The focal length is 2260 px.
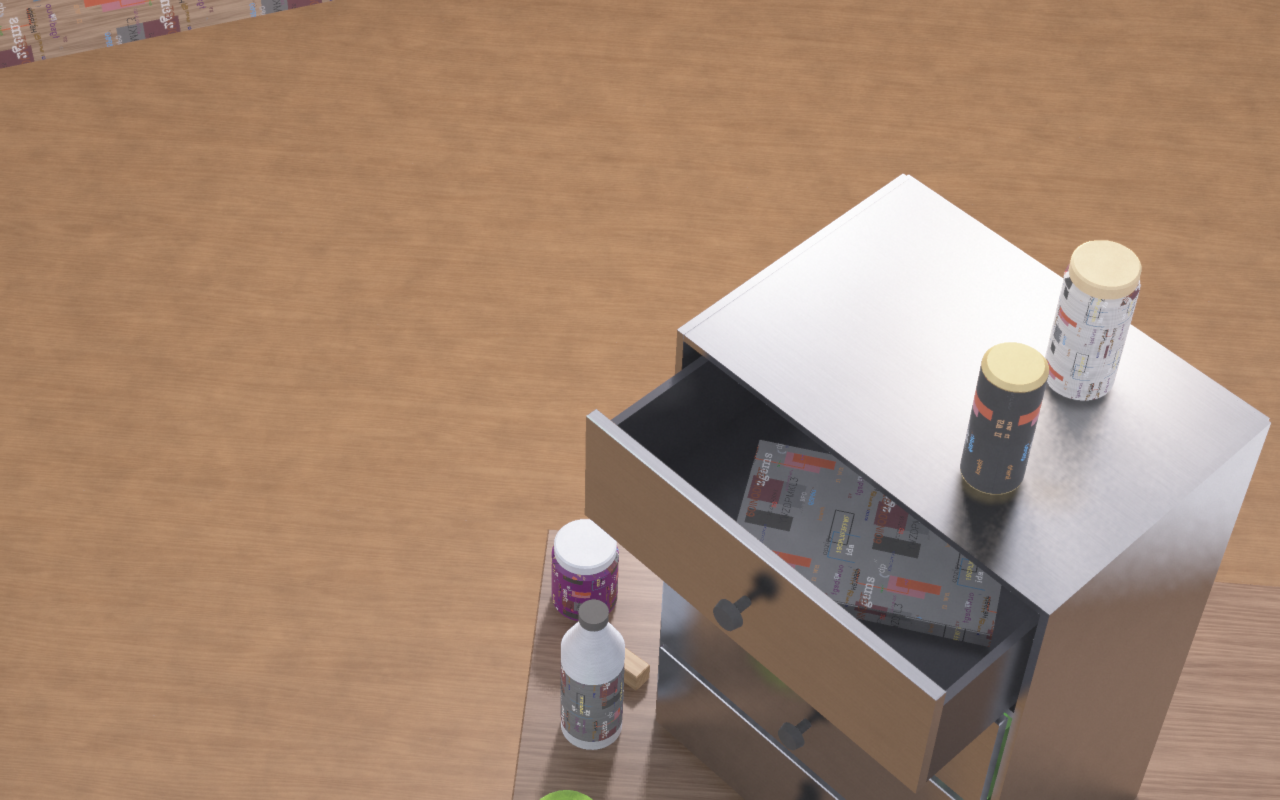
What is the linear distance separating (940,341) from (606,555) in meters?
0.59

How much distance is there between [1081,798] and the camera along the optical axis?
218.4 centimetres

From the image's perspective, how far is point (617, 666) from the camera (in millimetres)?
2280

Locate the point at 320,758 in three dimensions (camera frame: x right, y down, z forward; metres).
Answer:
(-0.475, 0.533, 3.358)

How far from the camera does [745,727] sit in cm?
223.8

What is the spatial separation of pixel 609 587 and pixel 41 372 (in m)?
1.74

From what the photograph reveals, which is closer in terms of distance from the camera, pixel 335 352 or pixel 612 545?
pixel 612 545

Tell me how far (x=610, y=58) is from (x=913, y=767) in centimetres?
281.9

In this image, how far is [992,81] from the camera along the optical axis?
442.5cm

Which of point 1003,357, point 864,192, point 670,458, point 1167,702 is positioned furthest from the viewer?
point 864,192

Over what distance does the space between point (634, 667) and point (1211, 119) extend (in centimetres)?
239.5

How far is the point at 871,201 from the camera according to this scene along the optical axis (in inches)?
81.69

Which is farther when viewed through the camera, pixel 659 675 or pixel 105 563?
pixel 105 563

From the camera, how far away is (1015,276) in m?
2.02

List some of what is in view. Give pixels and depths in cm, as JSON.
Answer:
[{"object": "book", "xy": [864, 547], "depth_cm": 196.8}]

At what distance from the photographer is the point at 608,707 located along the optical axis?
2322 mm

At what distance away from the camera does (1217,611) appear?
8.249ft

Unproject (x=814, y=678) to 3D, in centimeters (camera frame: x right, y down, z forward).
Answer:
(14.3, 22.8, 185.0)
